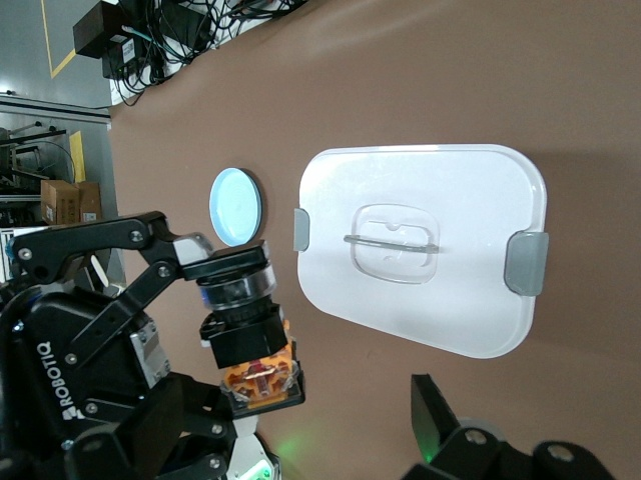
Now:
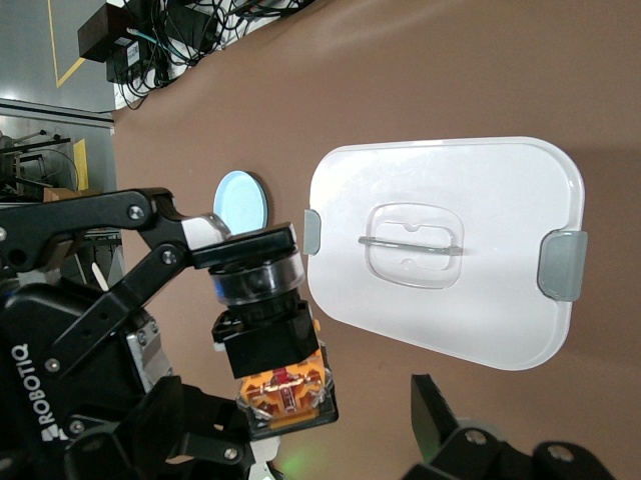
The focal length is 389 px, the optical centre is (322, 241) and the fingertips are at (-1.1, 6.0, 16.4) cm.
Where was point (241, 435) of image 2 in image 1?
[225, 415]
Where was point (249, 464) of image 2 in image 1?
[233, 438]
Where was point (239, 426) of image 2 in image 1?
[224, 407]
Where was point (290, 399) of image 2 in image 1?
[264, 385]
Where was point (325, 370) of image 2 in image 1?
[292, 361]
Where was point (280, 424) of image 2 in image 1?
[256, 405]
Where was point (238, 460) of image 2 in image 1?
[223, 435]
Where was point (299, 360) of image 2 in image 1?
[270, 354]
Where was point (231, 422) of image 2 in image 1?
[218, 404]
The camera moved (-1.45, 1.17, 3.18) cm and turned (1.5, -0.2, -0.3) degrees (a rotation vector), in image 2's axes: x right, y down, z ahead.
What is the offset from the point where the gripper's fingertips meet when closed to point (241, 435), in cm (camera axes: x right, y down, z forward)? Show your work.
Match in image 1: (225, 415)
Lens distortion: small
With the camera's turn undone = (225, 415) rotated by (-1.5, 0.2, 0.3) degrees = (224, 427)
Shift in x = 224 - 241 = -17 px
Pixels from centre = 224 - 322 = -98 px
Depth = (focal length × move right - pixels from centre × move ahead) / shift = (389 × (-1.45) - (-98) × 3.18) / (-17) = (-564.05 - (-311.64)) / (-17) = -252.41 / (-17) = 14.8 cm
Right of the camera = (x - centre x) × depth / focal length = (241 - 322) × 14.8 / 389 = -3.1 cm
Down from the camera = (y - centre y) × depth / focal length = (435 - 241) × 14.8 / 389 = 7.4 cm
From the fingertips = (right, down, depth) - fingertips = (-3.1, 7.4, 14.8) - (-1.1, 6.0, 16.4) = (-2.0, 1.4, -1.6) cm
If I closed now, would that point be between the fingertips? maybe
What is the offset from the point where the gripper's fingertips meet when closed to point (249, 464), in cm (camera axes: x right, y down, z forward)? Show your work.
Match in image 1: (233, 438)
Lens distortion: small
With the camera's turn undone = (233, 438) rotated by (-1.5, 0.2, 0.3) degrees = (232, 450)
Shift in x = 232 - 249 = -17 px
Pixels from centre = 232 - 322 = -90 px
Depth = (focal length × move right - pixels from centre × move ahead) / shift = (389 × (-1.45) - (-90) × 3.18) / (-17) = (-564.05 - (-286.2)) / (-17) = -277.85 / (-17) = 16.3 cm
Right of the camera = (x - centre x) × depth / focal length = (249 - 322) × 16.3 / 389 = -3.1 cm
Down from the camera = (y - centre y) × depth / focal length = (464 - 241) × 16.3 / 389 = 9.3 cm
From the fingertips = (right, down, depth) - fingertips = (-3.1, 9.3, 16.3) - (-1.1, 6.0, 16.4) = (-2.0, 3.3, -0.1) cm
If I closed now, would that point be between the fingertips? no
